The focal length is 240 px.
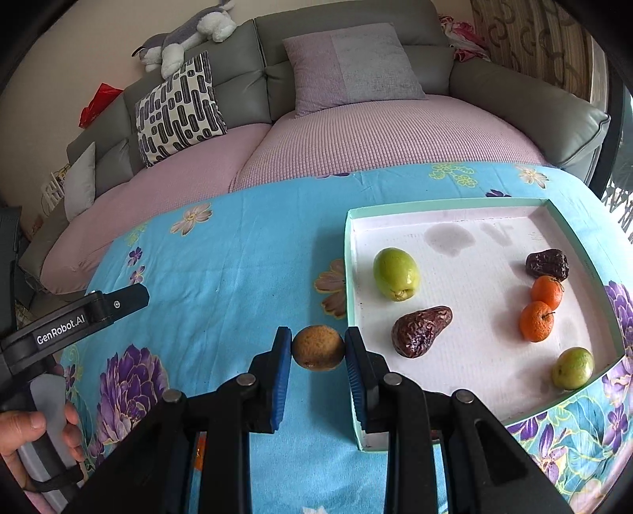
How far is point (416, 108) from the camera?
0.48 m

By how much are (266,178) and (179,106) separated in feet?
1.96

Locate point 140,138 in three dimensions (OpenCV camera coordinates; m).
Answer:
(-0.689, -0.527, 0.661)

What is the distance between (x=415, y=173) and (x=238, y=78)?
34.07 inches

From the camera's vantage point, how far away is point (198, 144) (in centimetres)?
69.7

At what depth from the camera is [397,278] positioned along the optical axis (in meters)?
0.19

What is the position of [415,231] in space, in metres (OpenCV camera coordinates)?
(0.113, -0.046, 0.255)

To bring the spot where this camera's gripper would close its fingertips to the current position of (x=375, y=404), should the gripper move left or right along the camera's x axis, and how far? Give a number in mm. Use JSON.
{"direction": "right", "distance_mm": 19}

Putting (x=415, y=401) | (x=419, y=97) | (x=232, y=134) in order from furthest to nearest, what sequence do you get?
(x=232, y=134), (x=419, y=97), (x=415, y=401)

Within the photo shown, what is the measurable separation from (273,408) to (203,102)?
95.0 centimetres

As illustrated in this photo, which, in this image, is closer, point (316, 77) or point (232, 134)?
point (316, 77)

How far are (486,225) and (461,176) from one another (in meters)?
0.11

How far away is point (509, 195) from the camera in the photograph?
0.25m

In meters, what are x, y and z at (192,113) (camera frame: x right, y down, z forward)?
(-0.434, -0.560, 0.639)

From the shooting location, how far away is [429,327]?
0.525 feet

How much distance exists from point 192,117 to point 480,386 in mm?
985

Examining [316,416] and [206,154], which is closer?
[316,416]

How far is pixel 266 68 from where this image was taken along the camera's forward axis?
70.1cm

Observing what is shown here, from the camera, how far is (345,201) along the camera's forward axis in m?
0.31

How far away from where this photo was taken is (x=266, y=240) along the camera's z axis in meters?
0.30

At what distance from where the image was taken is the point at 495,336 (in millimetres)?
163

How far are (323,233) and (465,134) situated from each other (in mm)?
395

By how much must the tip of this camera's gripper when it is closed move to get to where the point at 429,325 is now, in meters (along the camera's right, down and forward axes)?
(0.082, 0.003, 0.031)

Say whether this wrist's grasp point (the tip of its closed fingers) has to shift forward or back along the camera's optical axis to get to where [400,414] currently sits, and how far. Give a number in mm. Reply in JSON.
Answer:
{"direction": "back", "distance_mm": 71}

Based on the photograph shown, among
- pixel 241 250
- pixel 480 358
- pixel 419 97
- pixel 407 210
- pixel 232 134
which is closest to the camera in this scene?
pixel 480 358

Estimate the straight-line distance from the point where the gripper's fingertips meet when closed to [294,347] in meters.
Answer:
0.02
